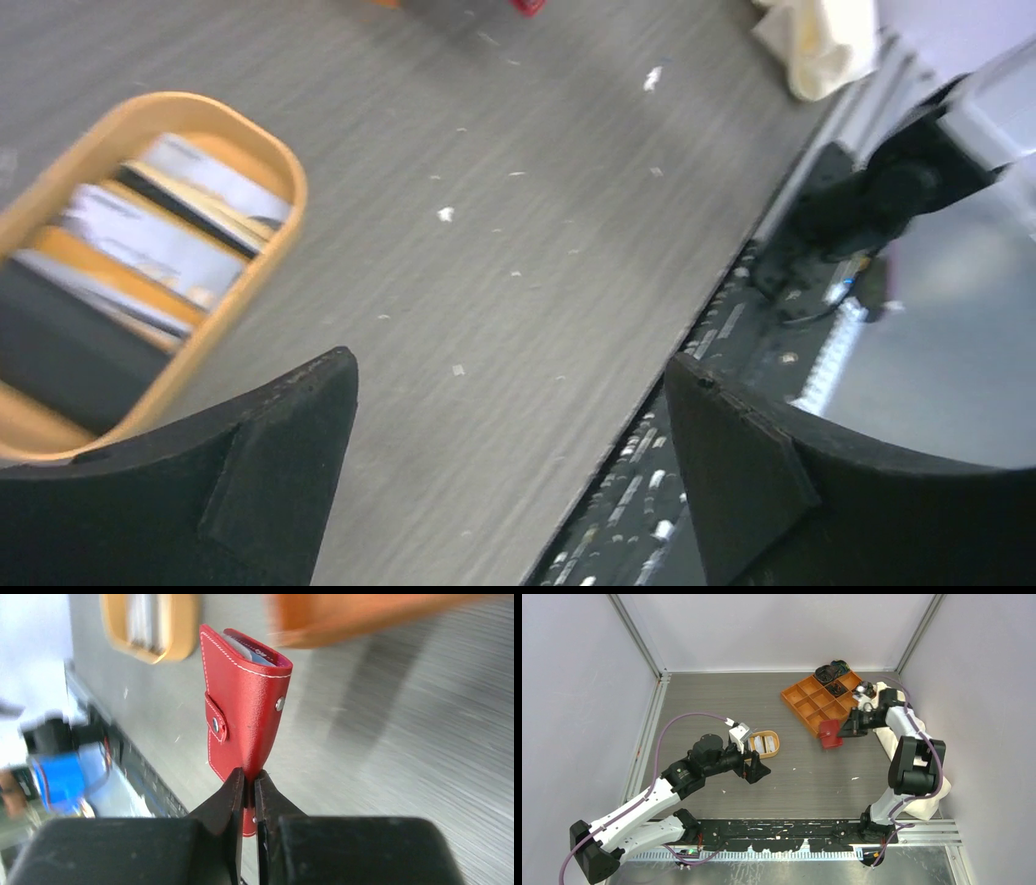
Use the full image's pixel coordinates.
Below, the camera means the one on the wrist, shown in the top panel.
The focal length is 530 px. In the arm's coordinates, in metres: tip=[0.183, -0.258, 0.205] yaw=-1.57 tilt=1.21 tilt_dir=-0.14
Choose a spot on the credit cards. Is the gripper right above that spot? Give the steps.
Credit cards: pixel (157, 238)
Spot straight below the gripper: (401, 414)
Error right in the picture ~ -0.136 m
Error up in the picture ~ 0.081 m
Picture right, in the arm's axes = (cos(yaw), sin(yaw)) = (cos(-1.57), sin(-1.57)) = (0.001, -1.000)
Picture up, in the arm's axes = (-sin(yaw), cos(yaw)) = (1.000, 0.001)
Move = error right * picture right + error up * picture up = -0.136 * (0.001, -1.000) + 0.081 * (1.000, 0.001) = (0.081, 0.136) m
Goal = tip + move = (0.183, -0.258) + (0.081, 0.136) = (0.264, -0.122) m
Length of the move = sqrt(0.081**2 + 0.136**2) = 0.158 m
Lined up (within 0.02 m)? 0.158 >= 0.02, so no
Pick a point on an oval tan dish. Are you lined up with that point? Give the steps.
Oval tan dish: pixel (288, 183)
Spot straight below the gripper: (401, 414)
Error right in the picture ~ -0.079 m
Error up in the picture ~ 0.127 m
Picture right, in the arm's axes = (cos(yaw), sin(yaw)) = (cos(-1.57), sin(-1.57)) = (0.001, -1.000)
Picture up, in the arm's axes = (-sin(yaw), cos(yaw)) = (1.000, 0.001)
Move = error right * picture right + error up * picture up = -0.079 * (0.001, -1.000) + 0.127 * (1.000, 0.001) = (0.127, 0.079) m
Goal = tip + move = (0.183, -0.258) + (0.127, 0.079) = (0.310, -0.179) m
Length of the move = sqrt(0.127**2 + 0.079**2) = 0.150 m
Lined up (within 0.02 m)? 0.150 >= 0.02, so no
